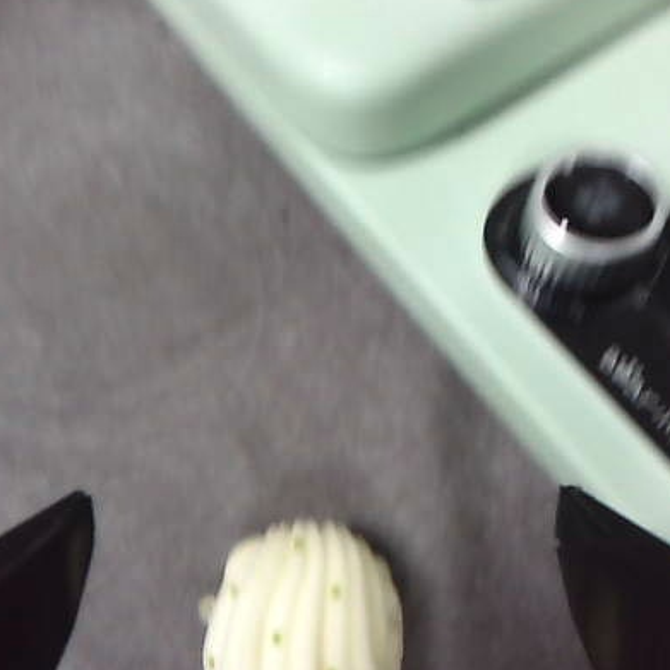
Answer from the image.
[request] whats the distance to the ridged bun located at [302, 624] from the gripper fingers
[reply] The separation between the fingertips and the ridged bun located at [302, 624] measures 8.7 cm.
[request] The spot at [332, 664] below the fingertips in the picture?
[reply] Yes.
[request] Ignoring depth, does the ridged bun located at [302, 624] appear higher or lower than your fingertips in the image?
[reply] In the image, the ridged bun located at [302, 624] appears lower than the fingertips.
